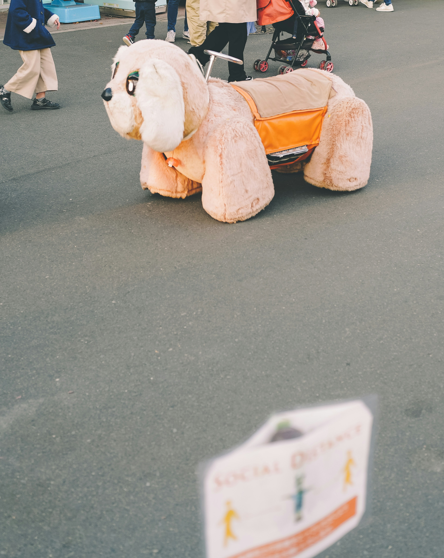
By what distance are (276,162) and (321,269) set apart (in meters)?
1.02

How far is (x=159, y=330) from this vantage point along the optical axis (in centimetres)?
295

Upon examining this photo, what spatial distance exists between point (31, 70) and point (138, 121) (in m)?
3.20

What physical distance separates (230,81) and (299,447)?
5991mm

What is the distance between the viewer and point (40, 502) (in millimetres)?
2080

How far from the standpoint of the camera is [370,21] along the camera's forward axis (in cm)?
1138

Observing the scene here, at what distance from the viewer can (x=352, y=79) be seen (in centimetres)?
755

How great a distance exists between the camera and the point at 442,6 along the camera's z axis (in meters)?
12.9

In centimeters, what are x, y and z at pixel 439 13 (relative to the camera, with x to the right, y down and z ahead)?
(465, -569, 1216)

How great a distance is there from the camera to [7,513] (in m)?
2.04

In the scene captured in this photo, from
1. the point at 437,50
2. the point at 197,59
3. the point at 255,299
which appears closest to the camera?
the point at 255,299

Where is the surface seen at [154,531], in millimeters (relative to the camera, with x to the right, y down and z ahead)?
(-235, 879, 1977)

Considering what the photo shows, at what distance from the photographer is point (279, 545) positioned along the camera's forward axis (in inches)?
40.9

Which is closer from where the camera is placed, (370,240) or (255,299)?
(255,299)

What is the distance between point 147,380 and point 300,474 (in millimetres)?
1702

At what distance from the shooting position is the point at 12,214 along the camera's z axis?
4211 millimetres

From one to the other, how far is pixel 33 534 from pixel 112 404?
2.13ft

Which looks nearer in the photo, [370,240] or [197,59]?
[370,240]

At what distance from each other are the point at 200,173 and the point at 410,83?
4.71 m

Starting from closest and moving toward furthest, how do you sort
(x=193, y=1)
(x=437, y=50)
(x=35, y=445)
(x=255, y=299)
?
(x=35, y=445)
(x=255, y=299)
(x=193, y=1)
(x=437, y=50)

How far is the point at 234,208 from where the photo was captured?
389 cm

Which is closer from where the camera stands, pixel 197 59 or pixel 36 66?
pixel 197 59

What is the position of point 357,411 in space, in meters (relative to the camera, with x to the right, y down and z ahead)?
(0.25, 0.24, 1.05)
